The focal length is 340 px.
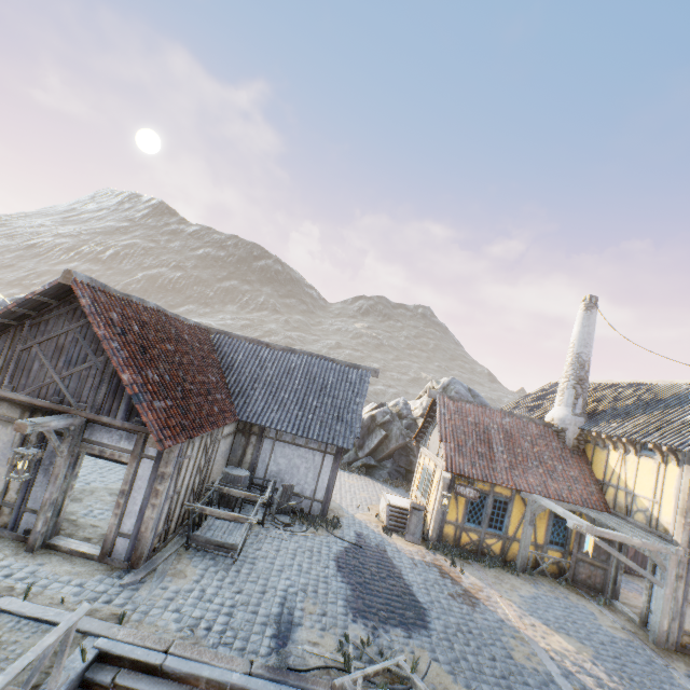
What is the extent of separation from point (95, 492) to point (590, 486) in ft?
58.8

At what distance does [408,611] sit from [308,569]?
9.07 feet

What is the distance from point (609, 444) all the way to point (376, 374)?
9.71 m

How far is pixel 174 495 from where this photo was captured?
8578 millimetres

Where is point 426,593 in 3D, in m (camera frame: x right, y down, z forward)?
(2.32, 7.10, 9.85)

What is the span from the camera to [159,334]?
9953 mm

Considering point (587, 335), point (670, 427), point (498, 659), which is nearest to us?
point (498, 659)

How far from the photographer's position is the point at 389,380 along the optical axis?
75.8 meters

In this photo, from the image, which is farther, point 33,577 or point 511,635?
point 511,635

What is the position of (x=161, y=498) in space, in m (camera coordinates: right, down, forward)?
(-4.21, 3.52, 7.90)

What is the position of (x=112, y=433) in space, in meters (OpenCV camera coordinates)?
(-5.38, 2.06, 8.00)

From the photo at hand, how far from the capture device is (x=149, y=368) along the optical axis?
8367 millimetres

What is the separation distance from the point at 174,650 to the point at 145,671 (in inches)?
17.6

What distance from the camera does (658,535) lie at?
1122 cm

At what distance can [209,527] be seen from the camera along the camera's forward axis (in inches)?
398

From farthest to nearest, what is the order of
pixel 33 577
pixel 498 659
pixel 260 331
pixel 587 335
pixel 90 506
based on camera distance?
pixel 260 331
pixel 587 335
pixel 90 506
pixel 498 659
pixel 33 577

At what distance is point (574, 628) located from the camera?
10070mm

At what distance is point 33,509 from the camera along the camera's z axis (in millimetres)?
7758

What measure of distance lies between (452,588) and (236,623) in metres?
6.77

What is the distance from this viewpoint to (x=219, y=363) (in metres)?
14.0

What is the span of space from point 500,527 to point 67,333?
15.5m

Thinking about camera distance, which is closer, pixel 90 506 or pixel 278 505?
pixel 90 506

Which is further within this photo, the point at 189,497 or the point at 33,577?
the point at 189,497
